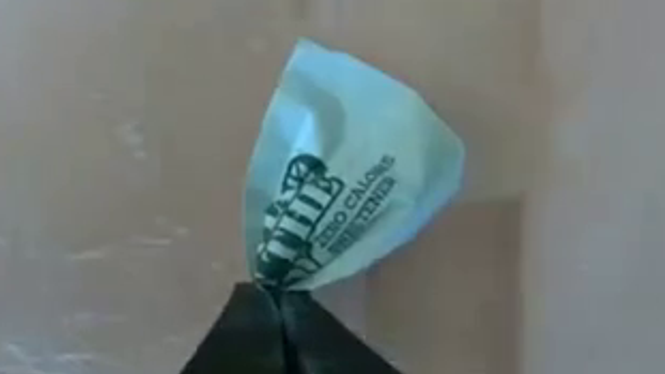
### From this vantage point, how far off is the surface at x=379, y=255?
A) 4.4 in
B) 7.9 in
A

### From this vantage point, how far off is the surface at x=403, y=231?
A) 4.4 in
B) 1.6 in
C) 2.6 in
A

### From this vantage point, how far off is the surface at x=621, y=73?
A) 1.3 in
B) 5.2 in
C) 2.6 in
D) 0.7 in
B

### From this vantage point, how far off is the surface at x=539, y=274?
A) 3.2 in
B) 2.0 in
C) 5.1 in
C

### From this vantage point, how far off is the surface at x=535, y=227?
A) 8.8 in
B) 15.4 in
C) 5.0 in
C

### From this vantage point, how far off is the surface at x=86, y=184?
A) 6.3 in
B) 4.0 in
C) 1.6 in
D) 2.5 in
B

